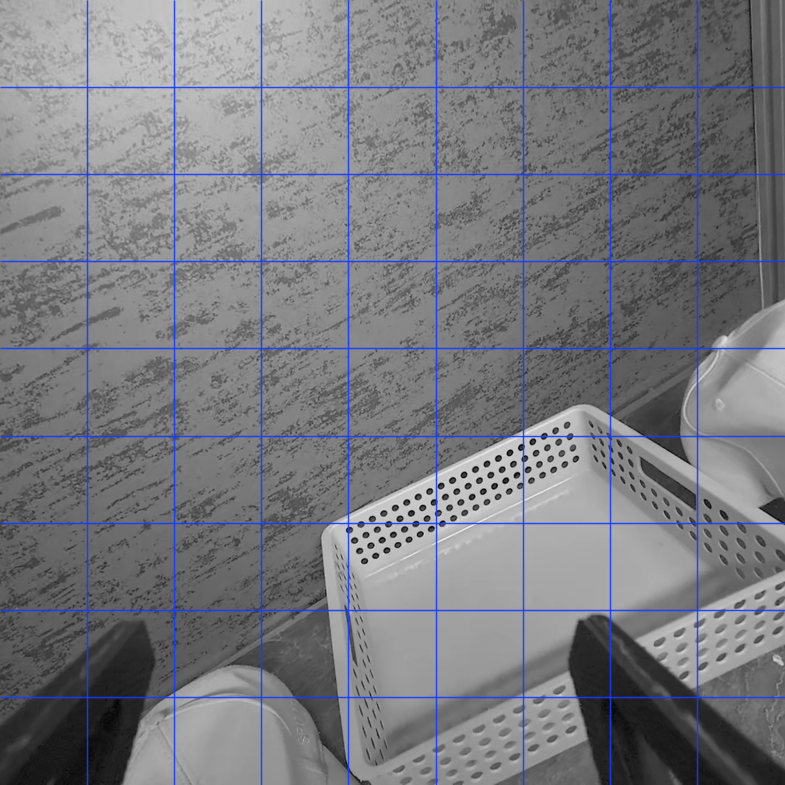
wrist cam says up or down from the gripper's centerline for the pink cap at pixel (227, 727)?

down

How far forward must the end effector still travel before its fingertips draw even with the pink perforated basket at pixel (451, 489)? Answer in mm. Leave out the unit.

351

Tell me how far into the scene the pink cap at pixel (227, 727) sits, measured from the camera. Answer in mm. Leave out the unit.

340

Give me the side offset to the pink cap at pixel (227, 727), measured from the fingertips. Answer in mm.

left: 103

